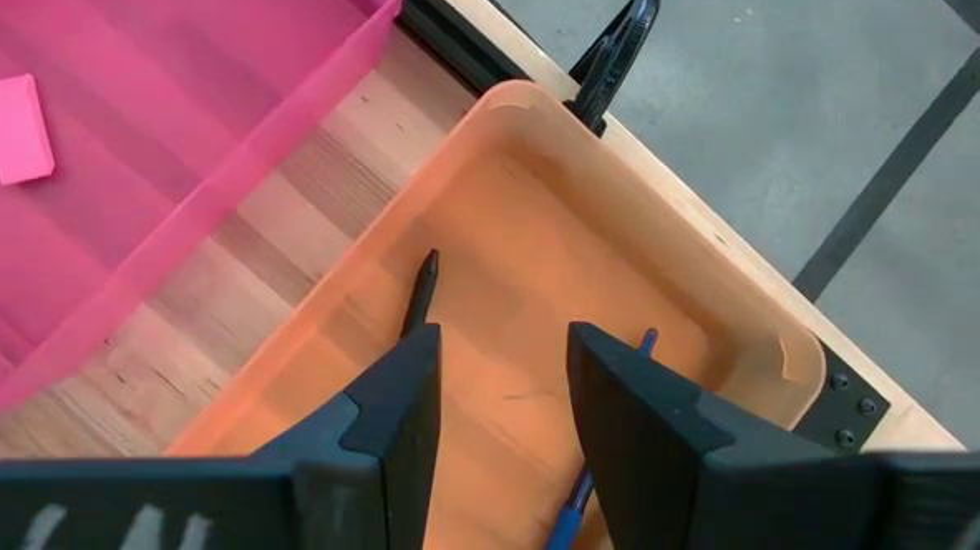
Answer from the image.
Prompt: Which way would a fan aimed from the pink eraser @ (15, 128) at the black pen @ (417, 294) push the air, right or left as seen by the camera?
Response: right

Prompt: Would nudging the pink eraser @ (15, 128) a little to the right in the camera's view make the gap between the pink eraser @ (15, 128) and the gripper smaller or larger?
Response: smaller

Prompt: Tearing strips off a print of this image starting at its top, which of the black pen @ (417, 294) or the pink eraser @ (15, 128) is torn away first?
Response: the pink eraser

